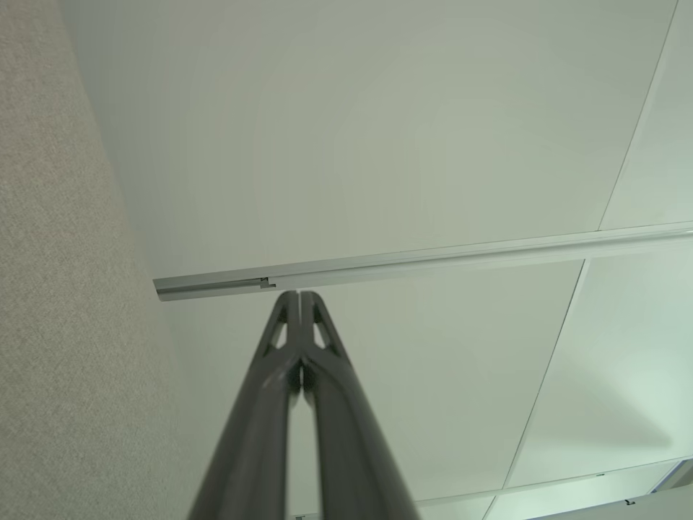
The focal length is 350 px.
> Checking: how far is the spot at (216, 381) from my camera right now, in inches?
roughly 34.2 inches
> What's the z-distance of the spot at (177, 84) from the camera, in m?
roughly 0.543 metres
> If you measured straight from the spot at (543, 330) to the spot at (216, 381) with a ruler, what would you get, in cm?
roughly 89.0 centimetres
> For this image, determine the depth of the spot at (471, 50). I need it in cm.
roughly 61.9 centimetres
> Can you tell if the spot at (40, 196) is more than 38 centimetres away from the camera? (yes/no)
no
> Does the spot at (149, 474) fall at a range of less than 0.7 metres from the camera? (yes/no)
yes
